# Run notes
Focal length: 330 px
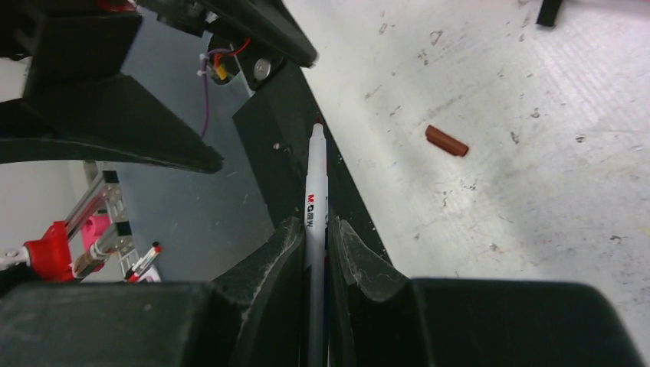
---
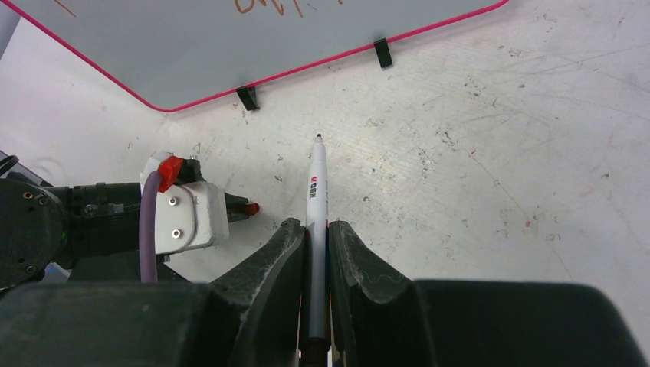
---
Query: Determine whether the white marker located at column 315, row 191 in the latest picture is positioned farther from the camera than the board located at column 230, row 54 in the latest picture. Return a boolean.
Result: False
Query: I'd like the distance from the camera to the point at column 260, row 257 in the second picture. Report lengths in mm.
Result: 94 millimeters from the camera.
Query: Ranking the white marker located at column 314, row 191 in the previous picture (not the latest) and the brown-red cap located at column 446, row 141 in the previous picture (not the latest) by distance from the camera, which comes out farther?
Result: The brown-red cap, I'd say.
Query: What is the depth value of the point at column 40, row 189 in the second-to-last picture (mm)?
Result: About 2167 millimeters.
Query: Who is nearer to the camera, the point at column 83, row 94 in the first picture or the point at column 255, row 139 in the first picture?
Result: That would be the point at column 83, row 94 in the first picture.
